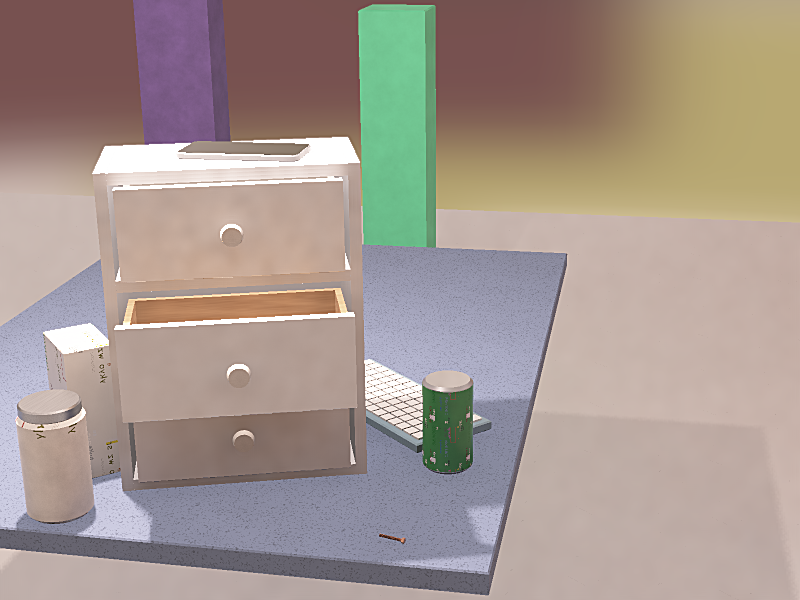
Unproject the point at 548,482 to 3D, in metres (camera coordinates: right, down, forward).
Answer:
(0.400, 0.492, 3.309)

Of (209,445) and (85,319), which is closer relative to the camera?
(209,445)

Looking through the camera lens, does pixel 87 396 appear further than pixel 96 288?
No

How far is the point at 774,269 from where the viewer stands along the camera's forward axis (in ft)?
16.725

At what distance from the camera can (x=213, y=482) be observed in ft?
5.163

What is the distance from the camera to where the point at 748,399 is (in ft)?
12.539

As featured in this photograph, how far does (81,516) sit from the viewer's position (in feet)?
4.897

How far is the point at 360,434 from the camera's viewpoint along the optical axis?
5.182 ft

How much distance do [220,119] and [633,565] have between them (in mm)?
1568

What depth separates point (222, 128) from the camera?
3.311 m

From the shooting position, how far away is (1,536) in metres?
1.479

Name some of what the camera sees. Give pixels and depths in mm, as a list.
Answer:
- phone (244, 151): 1499 mm
- jar (54, 456): 1448 mm

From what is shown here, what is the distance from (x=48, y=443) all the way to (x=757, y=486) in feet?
7.572

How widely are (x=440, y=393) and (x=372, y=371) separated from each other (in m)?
0.348

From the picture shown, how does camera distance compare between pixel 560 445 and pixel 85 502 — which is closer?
pixel 85 502

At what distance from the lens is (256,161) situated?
148.2 centimetres

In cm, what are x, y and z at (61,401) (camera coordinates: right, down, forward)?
(-40.4, 12.1, 146.5)

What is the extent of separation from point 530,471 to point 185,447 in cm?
195.7
